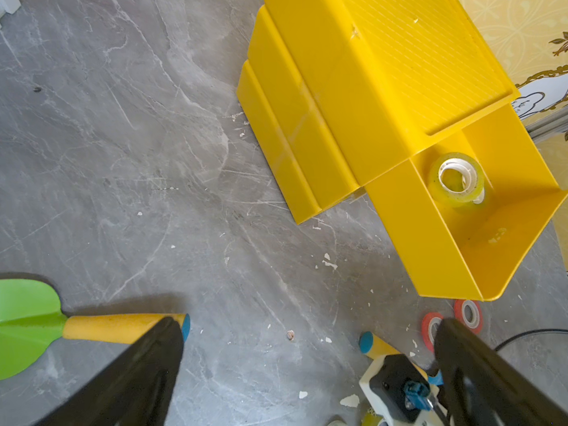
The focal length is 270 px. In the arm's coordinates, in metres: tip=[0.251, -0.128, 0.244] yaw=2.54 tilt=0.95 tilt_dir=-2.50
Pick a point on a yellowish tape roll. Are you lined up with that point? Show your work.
Yellowish tape roll: at (456, 175)
Spot straight below the gripper: (216, 314)
Offset right in the picture: about 0.202 m
Offset up in the picture: about 0.123 m
Picture right, in the arm's axes = (cos(yaw), sin(yaw)) = (cos(2.54), sin(2.54)) = (-0.824, 0.566)
Picture up, in the arm's axes = (-sin(yaw), cos(yaw)) = (-0.566, -0.824)
Move = offset right * picture right + offset up * picture up = 0.202 * (-0.824, 0.566) + 0.123 * (-0.566, -0.824) = (-0.236, 0.013) m
Target = tip + move = (0.251, -0.128) + (-0.236, 0.013) = (0.015, -0.115) m
Length of the move = sqrt((-0.236)^2 + 0.013^2) = 0.236 m
Lined up (within 0.02 m)? 0.236 >= 0.02, so no
